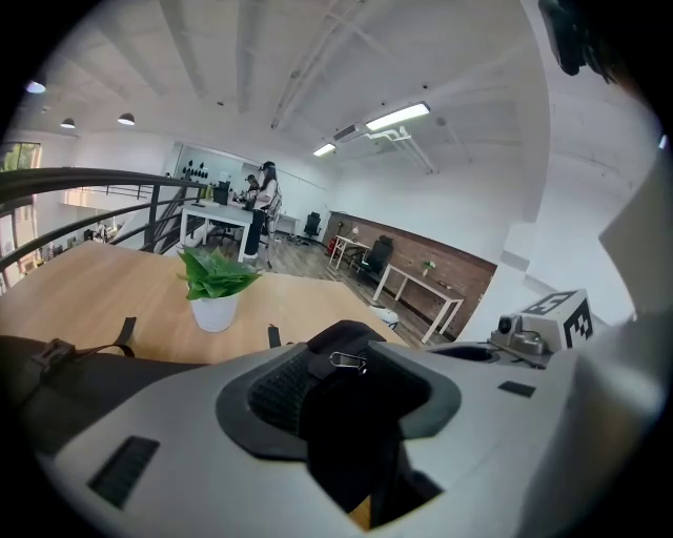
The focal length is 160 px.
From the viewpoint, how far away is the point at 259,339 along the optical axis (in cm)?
30.3

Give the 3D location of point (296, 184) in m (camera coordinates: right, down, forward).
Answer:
(-1.402, -2.825, 4.967)

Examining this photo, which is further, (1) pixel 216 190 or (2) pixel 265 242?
(2) pixel 265 242

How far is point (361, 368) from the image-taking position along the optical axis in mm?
107

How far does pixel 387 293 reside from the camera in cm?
333.9

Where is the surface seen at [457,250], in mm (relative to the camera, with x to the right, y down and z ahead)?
(2044, -278, 2304)

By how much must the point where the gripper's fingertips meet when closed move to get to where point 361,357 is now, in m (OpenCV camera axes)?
(0.012, 0.020, 0.008)

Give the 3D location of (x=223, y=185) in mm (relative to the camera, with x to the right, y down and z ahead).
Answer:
(-2236, -1610, 2529)

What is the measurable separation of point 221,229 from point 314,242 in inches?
128.40

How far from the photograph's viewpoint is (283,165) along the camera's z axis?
4.609m

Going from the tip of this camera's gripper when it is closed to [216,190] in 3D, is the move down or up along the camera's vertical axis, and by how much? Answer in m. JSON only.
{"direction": "up", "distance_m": 1.453}

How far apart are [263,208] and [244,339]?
255.2 cm

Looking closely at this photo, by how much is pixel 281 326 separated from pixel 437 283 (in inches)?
109.97

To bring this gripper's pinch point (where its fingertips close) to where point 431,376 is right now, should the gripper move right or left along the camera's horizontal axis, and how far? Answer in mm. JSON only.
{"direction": "right", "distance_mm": 36}

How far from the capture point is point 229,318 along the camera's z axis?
11.19 inches

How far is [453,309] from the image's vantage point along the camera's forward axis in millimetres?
2149

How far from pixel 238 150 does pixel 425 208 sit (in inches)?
223.30

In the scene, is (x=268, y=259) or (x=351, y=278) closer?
(x=268, y=259)

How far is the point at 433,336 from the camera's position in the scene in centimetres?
214.5

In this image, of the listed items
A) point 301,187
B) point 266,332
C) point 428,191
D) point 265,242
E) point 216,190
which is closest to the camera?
point 266,332

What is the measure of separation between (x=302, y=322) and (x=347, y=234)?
456.2 cm

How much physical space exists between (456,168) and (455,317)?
8.891 feet

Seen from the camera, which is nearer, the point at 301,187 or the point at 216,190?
the point at 216,190

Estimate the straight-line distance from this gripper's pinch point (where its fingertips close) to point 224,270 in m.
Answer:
0.264

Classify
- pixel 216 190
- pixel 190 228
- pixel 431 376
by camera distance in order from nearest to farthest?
1. pixel 431 376
2. pixel 190 228
3. pixel 216 190

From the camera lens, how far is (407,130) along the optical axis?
2.317m

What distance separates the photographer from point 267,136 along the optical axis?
13.241 ft
